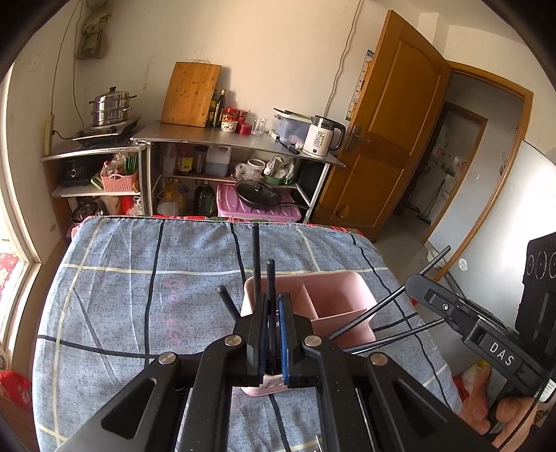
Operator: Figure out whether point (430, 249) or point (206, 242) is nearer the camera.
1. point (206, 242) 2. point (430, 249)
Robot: 1
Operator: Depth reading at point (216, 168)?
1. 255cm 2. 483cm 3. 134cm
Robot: 3
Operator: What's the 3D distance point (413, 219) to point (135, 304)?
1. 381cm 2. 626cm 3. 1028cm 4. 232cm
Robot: 1
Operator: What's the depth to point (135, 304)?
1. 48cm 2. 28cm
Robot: 2
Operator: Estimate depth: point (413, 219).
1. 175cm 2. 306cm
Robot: 2
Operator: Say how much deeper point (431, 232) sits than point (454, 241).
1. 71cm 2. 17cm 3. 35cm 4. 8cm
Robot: 3
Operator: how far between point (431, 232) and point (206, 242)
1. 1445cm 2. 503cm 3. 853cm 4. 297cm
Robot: 4
